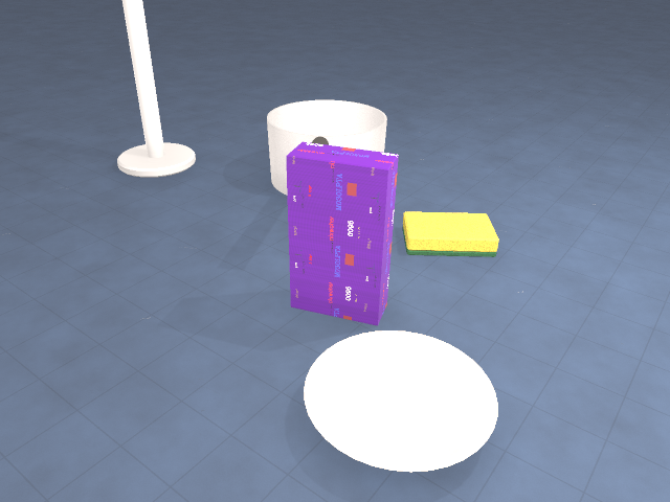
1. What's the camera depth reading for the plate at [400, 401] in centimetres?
about 45.1 centimeters
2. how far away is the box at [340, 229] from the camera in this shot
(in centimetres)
about 50.0 centimeters
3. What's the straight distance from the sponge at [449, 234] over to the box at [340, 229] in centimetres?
about 19.6 centimeters
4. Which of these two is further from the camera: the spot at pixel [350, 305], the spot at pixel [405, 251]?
the spot at pixel [405, 251]
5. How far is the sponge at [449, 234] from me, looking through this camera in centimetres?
about 65.0 centimeters
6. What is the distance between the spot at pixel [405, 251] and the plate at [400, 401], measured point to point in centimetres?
about 24.5 centimeters
